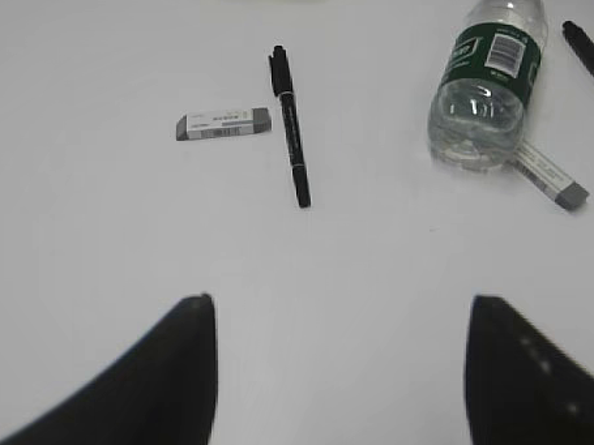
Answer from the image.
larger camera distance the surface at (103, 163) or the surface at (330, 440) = the surface at (103, 163)
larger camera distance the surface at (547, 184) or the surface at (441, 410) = the surface at (547, 184)
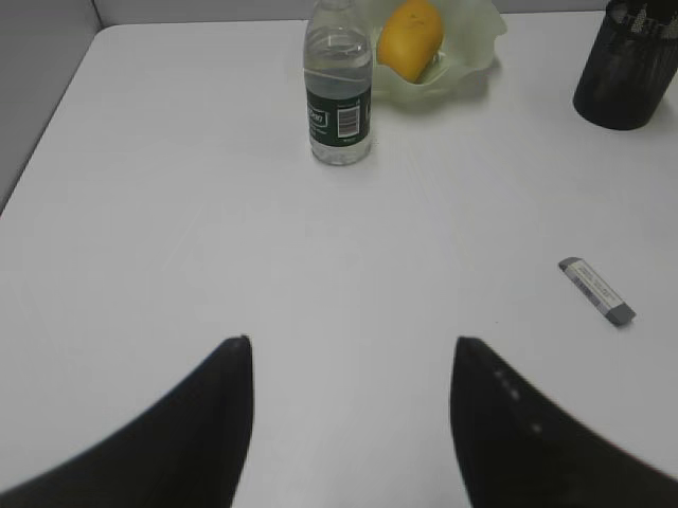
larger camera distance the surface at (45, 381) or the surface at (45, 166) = the surface at (45, 166)
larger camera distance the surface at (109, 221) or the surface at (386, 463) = the surface at (109, 221)
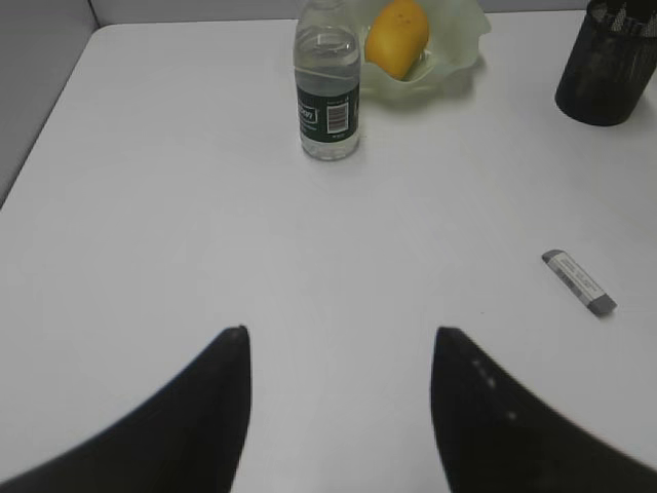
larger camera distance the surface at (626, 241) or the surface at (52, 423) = the surface at (626, 241)
